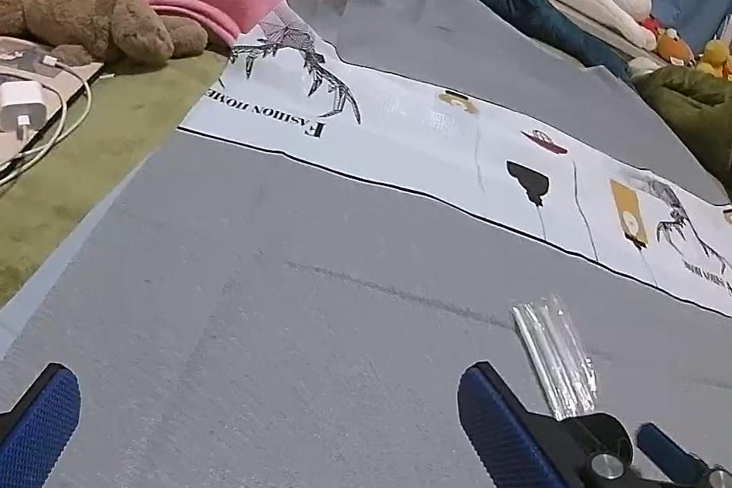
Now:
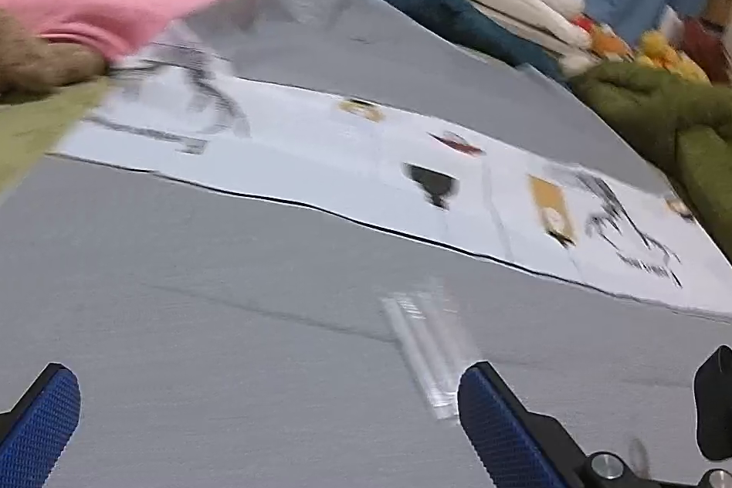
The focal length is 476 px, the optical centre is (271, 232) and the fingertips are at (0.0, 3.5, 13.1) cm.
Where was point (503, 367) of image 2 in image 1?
[595, 358]
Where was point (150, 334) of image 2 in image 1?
[305, 314]
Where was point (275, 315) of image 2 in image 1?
[415, 300]
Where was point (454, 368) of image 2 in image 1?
[560, 358]
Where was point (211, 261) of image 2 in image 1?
[352, 245]
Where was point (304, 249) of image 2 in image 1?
[432, 238]
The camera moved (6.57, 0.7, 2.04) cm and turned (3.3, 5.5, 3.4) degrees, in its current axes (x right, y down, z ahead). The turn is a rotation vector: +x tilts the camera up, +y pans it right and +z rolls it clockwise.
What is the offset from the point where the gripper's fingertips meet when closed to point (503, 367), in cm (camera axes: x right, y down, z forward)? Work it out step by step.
Match in image 1: (595, 358)
Lens distortion: too large to triangulate
Depth by eye ≈ 28.7 cm
Right of the camera ≈ 15.8 cm
Down from the camera ≈ 9.2 cm
Offset = (right, down, depth) - fingertips = (15.8, 9.2, 28.7) - (0.0, 3.5, 13.1) = (15.8, 5.7, 15.6) cm
Would closing now pinch that exact spot? no
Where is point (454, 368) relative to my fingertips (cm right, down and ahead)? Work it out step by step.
Match in image 1: (560, 358)
Lens distortion: too large to triangulate
Depth by eye ≈ 27.8 cm
Right of the camera ≈ 11.6 cm
Down from the camera ≈ 8.7 cm
Offset = (right, down, depth) - fingertips = (11.6, 8.7, 27.8) - (0.0, 3.5, 13.1) = (11.6, 5.2, 14.7) cm
Would closing now pinch that exact spot? no
